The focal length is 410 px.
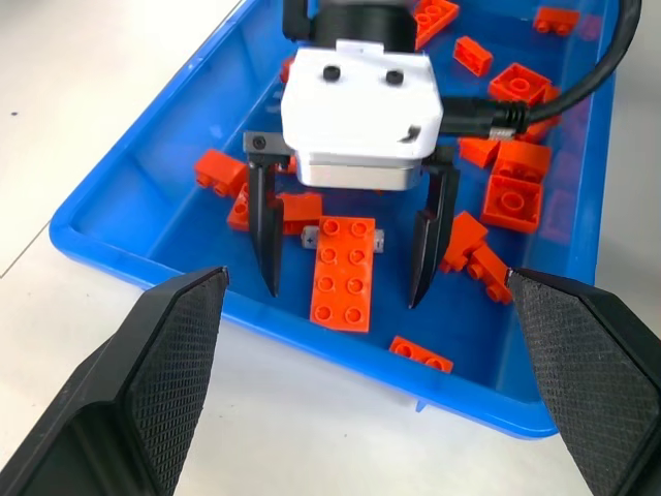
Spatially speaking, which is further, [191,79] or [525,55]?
[525,55]

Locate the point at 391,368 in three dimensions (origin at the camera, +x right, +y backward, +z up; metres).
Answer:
(0.022, -0.146, -0.042)

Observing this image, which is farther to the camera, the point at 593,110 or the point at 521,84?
the point at 521,84

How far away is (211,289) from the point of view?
9.0 cm

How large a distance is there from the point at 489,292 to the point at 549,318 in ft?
0.42

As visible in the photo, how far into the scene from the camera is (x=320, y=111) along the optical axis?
0.376 ft

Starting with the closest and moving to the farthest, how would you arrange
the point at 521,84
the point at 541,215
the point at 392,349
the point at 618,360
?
the point at 618,360 < the point at 392,349 < the point at 541,215 < the point at 521,84

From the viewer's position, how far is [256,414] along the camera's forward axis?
0.20 meters

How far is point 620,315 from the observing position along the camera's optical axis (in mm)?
69

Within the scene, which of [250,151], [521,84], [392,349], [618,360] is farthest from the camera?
[521,84]

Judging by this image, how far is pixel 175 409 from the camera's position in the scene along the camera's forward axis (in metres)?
0.07

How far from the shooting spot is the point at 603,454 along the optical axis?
0.07 meters

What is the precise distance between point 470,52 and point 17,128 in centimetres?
33.7

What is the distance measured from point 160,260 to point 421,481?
17.7 cm

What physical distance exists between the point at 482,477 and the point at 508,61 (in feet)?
0.91

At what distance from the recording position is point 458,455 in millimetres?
181

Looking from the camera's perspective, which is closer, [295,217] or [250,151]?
[250,151]

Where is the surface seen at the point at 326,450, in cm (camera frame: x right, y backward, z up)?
(-0.2, -18.5, -9.1)

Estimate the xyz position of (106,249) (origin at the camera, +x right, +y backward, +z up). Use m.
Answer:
(-0.098, -0.177, 0.001)

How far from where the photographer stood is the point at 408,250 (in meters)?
0.23

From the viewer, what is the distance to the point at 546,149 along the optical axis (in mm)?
239

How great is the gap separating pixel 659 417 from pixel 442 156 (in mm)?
134

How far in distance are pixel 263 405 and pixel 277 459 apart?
25 millimetres
